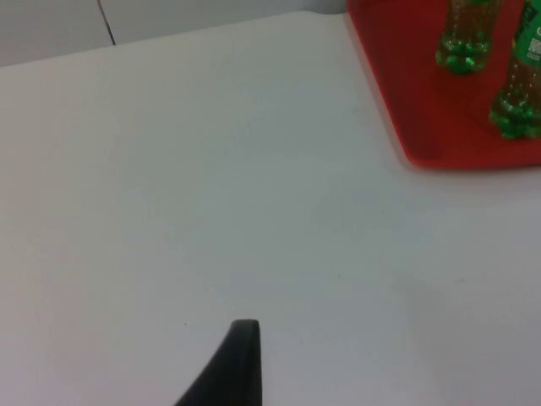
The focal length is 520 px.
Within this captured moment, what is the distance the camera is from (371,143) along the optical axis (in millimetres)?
557

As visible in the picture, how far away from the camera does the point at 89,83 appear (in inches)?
25.93

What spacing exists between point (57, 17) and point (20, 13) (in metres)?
0.042

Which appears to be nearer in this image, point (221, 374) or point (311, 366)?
point (221, 374)

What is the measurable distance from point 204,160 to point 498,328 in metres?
0.325

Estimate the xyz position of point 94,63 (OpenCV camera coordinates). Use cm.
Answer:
(-23.6, -19.6, 68.7)

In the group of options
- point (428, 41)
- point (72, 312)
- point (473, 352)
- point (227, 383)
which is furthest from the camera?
point (428, 41)

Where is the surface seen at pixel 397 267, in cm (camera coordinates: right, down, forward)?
(10.9, 4.8, 45.5)

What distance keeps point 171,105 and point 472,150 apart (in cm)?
34.3

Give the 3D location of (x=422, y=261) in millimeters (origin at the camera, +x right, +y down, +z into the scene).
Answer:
(131, 43, 458)

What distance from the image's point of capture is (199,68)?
2.175 ft

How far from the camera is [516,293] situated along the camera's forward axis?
0.432 m

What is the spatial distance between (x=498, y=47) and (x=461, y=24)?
0.328ft

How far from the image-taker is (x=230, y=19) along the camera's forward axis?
28.46 inches

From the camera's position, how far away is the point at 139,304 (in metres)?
0.449

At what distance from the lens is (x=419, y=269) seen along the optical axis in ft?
1.486

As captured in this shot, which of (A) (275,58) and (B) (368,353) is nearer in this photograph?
(B) (368,353)

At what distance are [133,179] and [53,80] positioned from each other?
22.4cm

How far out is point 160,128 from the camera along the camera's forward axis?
595 millimetres

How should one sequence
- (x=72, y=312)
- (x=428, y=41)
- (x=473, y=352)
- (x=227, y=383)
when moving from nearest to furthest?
(x=227, y=383), (x=473, y=352), (x=72, y=312), (x=428, y=41)

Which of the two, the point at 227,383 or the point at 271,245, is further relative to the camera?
the point at 271,245

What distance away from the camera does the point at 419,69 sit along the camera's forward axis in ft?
2.060

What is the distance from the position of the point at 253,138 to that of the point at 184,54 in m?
0.193
